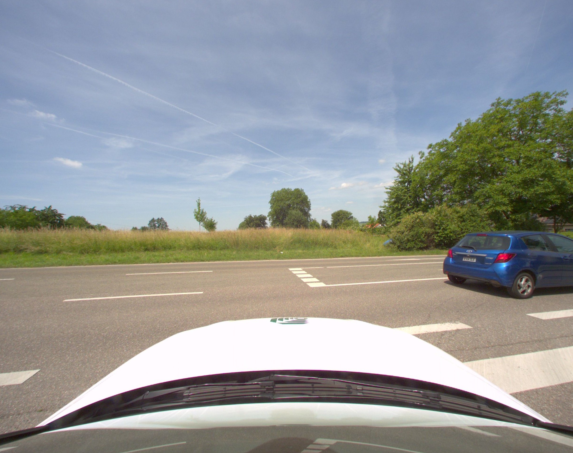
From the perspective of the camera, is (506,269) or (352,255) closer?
(506,269)

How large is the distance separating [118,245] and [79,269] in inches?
138

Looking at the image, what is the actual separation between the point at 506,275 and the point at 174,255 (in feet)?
43.0

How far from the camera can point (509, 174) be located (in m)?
16.4

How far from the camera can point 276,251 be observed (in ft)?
46.1

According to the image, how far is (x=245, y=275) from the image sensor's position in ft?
25.1

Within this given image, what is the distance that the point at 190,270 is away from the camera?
344 inches

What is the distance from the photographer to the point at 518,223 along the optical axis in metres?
16.4

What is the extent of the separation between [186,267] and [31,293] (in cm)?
451

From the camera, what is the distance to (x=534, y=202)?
56.9ft

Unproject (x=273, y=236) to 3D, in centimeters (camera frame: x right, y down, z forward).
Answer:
(-91, 66, 1588)

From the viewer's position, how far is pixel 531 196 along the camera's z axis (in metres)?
17.5

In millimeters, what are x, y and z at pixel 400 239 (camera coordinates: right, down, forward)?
(7328, 841, 14793)

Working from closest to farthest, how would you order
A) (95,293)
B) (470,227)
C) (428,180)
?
(95,293)
(470,227)
(428,180)

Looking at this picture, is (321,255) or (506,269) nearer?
(506,269)

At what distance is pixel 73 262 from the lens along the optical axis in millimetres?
10671

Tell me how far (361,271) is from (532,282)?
430 cm

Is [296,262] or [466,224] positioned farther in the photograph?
[466,224]

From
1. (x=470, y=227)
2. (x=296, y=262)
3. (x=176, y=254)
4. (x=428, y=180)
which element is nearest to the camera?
(x=296, y=262)

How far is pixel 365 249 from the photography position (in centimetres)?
1571

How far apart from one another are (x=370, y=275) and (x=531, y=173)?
15912 mm

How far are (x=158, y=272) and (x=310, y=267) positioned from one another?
570cm

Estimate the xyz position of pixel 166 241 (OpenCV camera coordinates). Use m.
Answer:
(-7.09, 0.89, 13.52)
